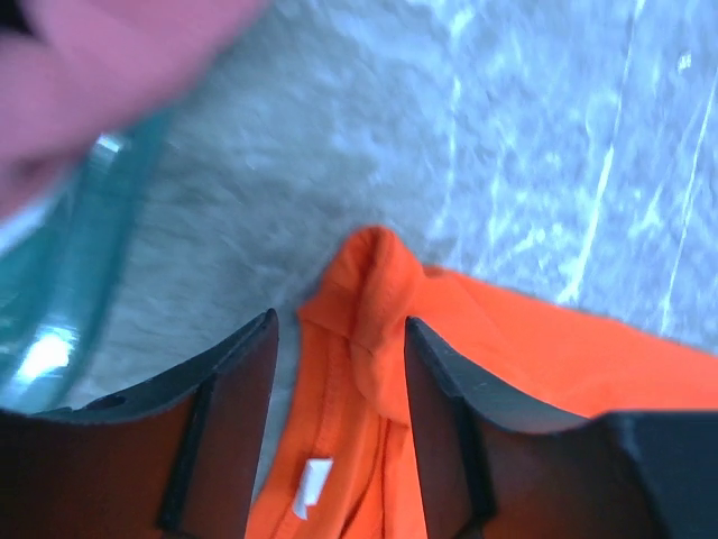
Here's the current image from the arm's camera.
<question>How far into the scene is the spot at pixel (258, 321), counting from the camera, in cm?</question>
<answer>13.5 cm</answer>
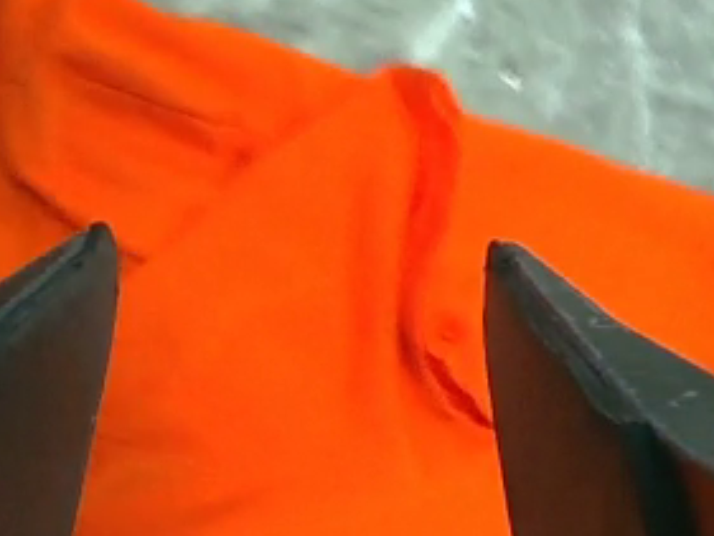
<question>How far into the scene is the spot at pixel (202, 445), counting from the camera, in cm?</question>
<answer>34.6 cm</answer>
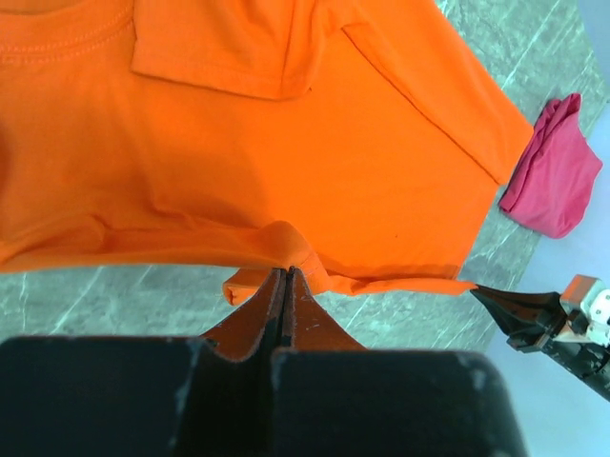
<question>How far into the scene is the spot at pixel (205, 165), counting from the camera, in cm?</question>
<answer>28.2 cm</answer>
